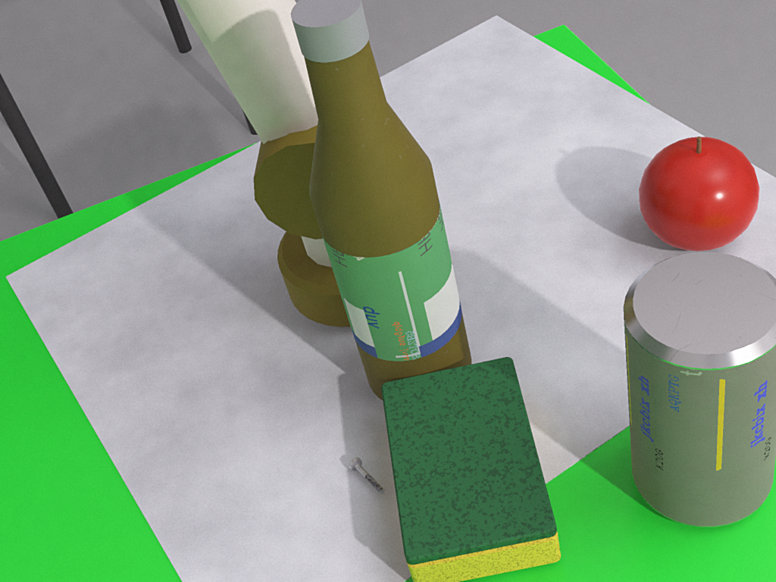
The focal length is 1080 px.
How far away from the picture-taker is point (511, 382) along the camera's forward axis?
1.807 feet

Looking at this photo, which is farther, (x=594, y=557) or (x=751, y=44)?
(x=751, y=44)

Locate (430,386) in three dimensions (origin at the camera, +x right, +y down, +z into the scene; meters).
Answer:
(0.022, 0.049, 0.559)

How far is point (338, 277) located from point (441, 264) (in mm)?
52

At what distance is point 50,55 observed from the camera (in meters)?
2.360

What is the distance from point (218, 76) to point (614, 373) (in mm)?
1722

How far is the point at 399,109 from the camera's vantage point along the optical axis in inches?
31.01

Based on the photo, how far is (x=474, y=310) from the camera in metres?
0.631

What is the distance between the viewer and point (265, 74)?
53.5 cm

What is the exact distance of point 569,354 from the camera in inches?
23.39

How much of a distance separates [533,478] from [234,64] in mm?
248

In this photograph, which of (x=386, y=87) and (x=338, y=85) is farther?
(x=386, y=87)

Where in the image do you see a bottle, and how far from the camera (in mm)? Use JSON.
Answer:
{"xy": [377, 206], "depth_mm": 489}

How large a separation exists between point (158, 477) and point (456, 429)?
0.171 meters

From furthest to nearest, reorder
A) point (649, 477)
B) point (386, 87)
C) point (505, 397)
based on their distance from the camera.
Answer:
point (386, 87)
point (505, 397)
point (649, 477)

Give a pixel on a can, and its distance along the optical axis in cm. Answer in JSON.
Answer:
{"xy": [702, 386], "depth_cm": 43.1}

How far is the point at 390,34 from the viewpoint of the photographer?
7.072 feet

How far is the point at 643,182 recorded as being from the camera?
616 millimetres

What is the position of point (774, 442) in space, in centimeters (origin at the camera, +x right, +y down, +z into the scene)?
(17.1, 6.7, 47.8)
